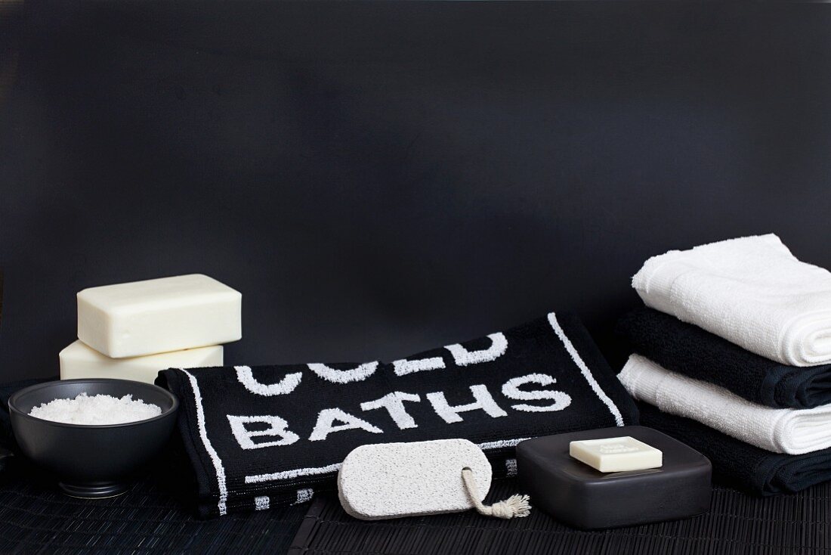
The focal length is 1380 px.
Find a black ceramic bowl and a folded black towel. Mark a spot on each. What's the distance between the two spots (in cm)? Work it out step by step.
Black ceramic bowl: at (91, 444), depth ≈ 87.3 cm
Folded black towel: at (383, 407), depth ≈ 100.2 cm
Gap across the image ≈ 18.2 cm
Depth gap = 100.2 - 87.3 = 12.9 cm
Total distance = √(gap across the image² + depth gap²) = √(18.2² + 12.9²) = 22.3 cm
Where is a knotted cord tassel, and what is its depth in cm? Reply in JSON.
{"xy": [497, 507], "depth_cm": 88.1}
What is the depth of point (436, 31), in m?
1.104
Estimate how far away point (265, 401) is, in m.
0.989
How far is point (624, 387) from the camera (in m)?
1.020
